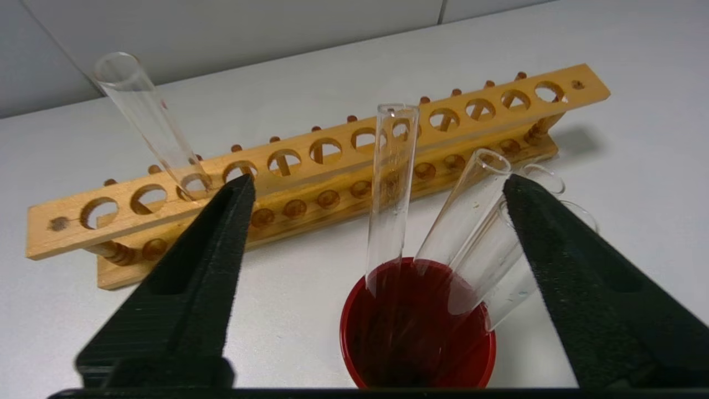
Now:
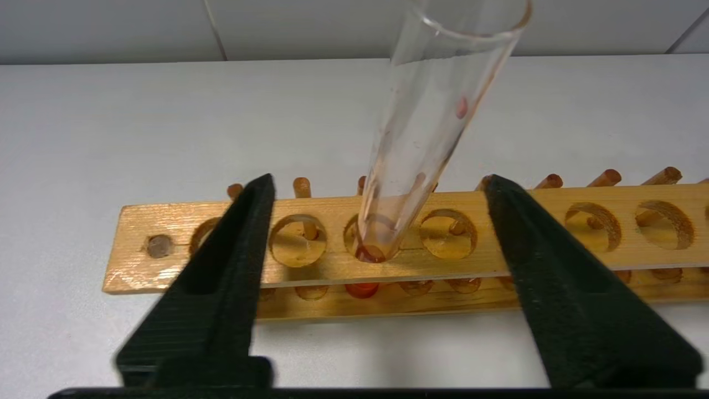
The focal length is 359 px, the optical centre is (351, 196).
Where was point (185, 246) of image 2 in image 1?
[77, 219]
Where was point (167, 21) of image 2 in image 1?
[37, 73]
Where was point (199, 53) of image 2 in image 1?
[75, 93]
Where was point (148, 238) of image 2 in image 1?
[51, 221]
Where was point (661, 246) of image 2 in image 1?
[367, 153]
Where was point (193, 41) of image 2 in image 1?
[67, 85]
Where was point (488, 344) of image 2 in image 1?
[320, 248]
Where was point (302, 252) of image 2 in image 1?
[155, 208]
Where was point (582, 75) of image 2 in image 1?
[379, 51]
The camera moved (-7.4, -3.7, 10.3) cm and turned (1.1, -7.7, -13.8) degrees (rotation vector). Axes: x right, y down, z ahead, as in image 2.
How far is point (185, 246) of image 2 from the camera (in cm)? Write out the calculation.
In image 1: (77, 219)
Lens distortion: small
Without the rotation = (77, 219) rotated by (-1.1, 7.7, 13.8) degrees = (148, 169)
Parallax in y = 169 - 246 = -77 px
Pixels from centre = 169 - 196 = -27 px
Depth = (focal length * move down - pixels from centre * move ahead) / parallax = (359 * (-3.7) - (-27) * 10.3) / (-77) = (-1328.3 - (-278.1)) / (-77) = -1050.2 / (-77) = 13.6 cm
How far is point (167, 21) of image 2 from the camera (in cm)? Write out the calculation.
In image 1: (37, 73)
Lens distortion: small
Without the rotation = (37, 73) rotated by (-1.1, 7.7, 13.8) degrees = (147, 33)
Parallax in x = 147 - 167 = -20 px
Pixels from centre = 147 - 351 = -204 px
Depth = (focal length * move right - pixels from centre * move ahead) / parallax = (359 * (-7.4) - (-204) * 10.3) / (-20) = (-2656.6 - (-2101.2)) / (-20) = -555.4 / (-20) = 27.8 cm
